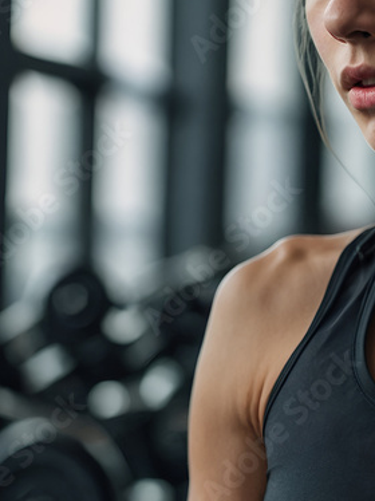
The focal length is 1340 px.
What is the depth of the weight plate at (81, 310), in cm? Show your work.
Edges: (77, 266), (77, 342)
Real span ≈ 19.6 cm
Apparent span = 342 - 266 = 76 px
Distance = focal length * real span / apparent span = 1340 * 19.6 / 76 = 345.6 cm
